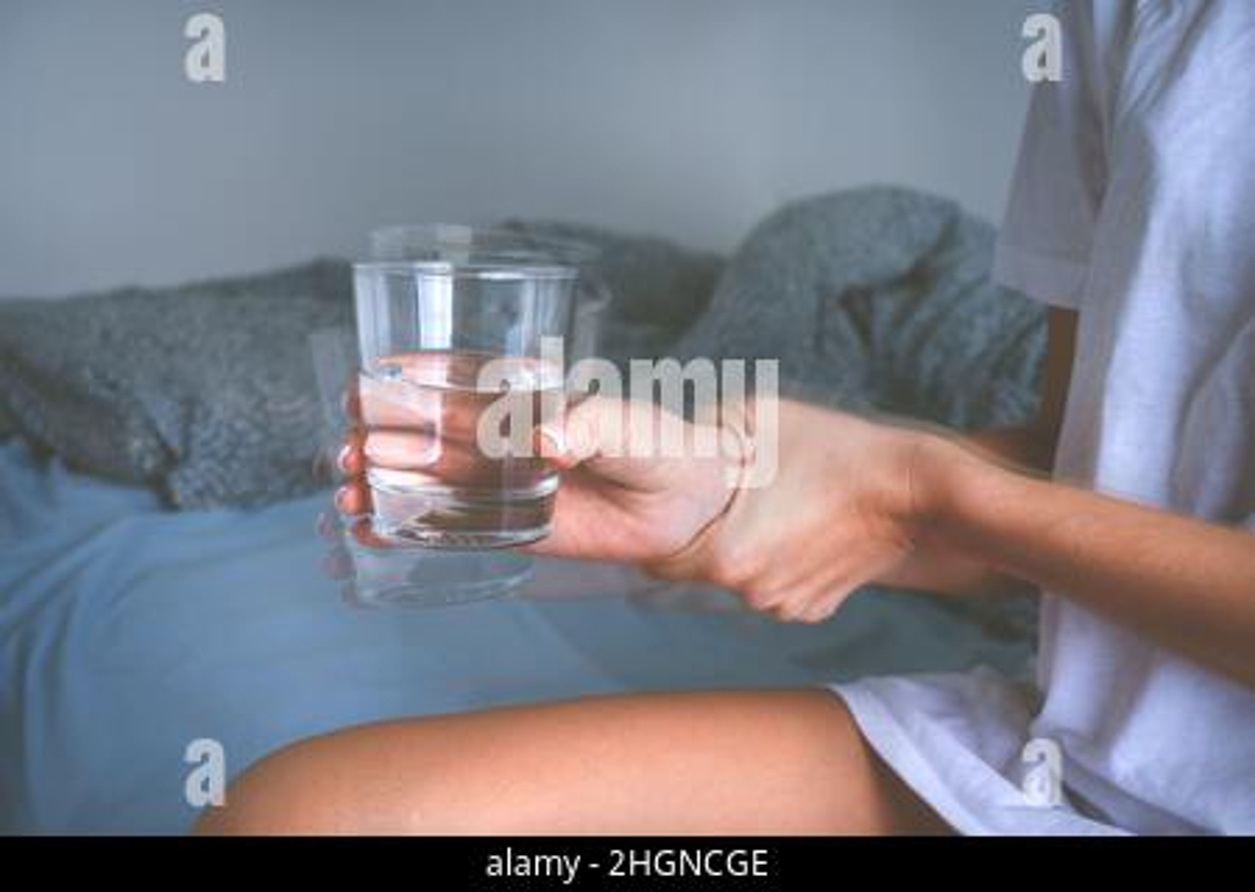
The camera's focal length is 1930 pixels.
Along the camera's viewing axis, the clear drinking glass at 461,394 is 25.2 inches out.
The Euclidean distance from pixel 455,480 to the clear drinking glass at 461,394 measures 1.3 inches.
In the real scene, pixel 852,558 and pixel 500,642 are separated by 5.9 inches, point to point.
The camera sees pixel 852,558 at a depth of 31.0 inches.
